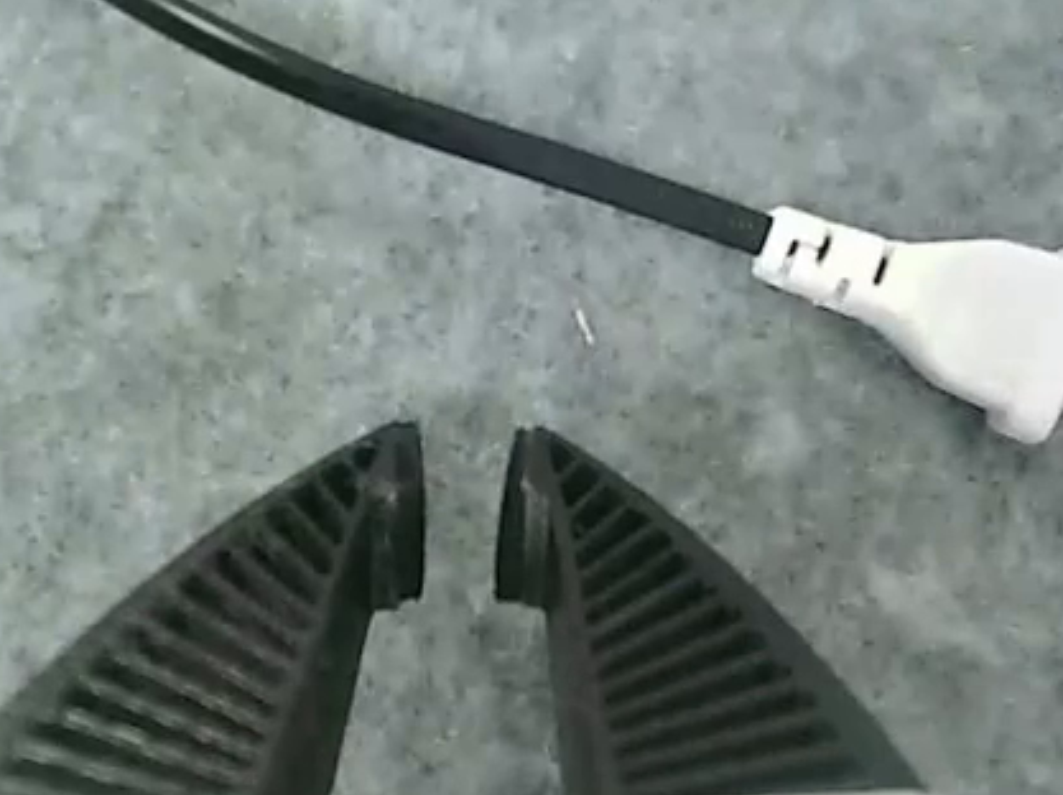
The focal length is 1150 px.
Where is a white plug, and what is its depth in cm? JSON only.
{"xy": [992, 317], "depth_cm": 13.5}
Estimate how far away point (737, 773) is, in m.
0.082
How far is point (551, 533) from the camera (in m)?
0.113
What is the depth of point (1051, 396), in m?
0.133
